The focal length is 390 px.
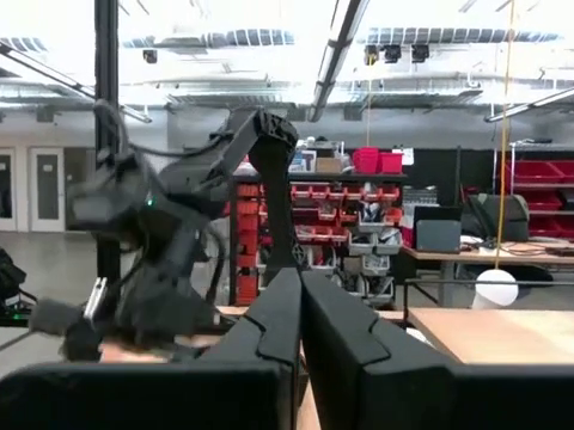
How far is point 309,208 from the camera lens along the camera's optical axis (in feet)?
7.631

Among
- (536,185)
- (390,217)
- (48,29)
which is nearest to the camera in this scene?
(390,217)

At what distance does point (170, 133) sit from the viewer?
178.02 inches

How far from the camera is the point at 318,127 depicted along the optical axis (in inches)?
181.61

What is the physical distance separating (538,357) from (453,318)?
0.343 feet

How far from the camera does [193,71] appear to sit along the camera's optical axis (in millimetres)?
4170

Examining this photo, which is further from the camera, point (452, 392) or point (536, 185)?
point (536, 185)

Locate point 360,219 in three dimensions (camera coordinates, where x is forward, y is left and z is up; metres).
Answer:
(2.248, -0.415, -0.024)

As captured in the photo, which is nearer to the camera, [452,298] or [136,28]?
[452,298]

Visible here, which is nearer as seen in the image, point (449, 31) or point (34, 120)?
point (449, 31)

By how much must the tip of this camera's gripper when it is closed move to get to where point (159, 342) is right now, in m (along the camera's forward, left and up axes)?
(0.217, 0.113, -0.091)

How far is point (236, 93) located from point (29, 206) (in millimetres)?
2863

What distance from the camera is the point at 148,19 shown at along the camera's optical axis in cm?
345.7

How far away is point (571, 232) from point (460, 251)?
2183mm

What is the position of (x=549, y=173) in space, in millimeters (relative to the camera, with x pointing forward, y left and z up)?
(3887, -2521, 397)

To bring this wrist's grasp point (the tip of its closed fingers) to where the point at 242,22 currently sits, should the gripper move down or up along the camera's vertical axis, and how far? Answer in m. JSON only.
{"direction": "up", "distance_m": 1.750}

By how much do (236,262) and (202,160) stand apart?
2345 millimetres

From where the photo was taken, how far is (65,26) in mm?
3323

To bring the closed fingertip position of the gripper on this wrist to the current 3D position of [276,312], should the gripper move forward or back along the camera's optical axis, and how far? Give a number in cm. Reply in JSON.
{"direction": "back", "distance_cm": 3.3}

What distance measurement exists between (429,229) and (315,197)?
663 mm

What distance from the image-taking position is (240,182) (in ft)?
8.532

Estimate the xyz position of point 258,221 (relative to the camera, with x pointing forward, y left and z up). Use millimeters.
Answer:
(2609, 194, -45)

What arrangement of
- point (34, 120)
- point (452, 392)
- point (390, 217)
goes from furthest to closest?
point (34, 120) → point (390, 217) → point (452, 392)

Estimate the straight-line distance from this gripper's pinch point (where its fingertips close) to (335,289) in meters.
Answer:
0.022

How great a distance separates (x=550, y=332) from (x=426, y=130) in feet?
14.708

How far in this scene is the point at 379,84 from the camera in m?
4.288

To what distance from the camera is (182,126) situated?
14.879 ft
